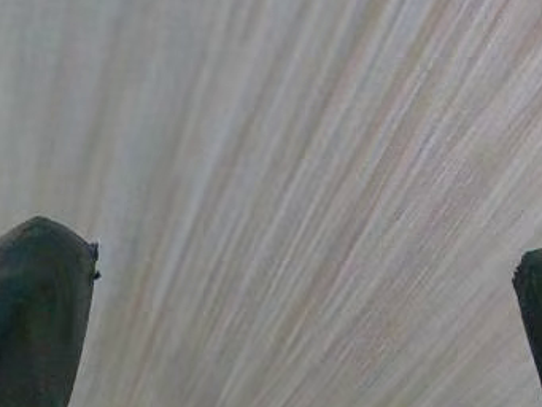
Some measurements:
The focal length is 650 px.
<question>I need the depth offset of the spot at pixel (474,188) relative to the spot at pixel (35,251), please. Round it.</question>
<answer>8 cm</answer>
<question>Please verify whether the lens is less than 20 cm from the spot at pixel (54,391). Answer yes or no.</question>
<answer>Yes</answer>
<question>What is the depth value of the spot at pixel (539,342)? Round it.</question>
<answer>9 cm</answer>
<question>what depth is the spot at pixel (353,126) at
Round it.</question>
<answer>16 cm</answer>
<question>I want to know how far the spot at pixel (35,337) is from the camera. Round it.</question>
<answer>7 cm</answer>
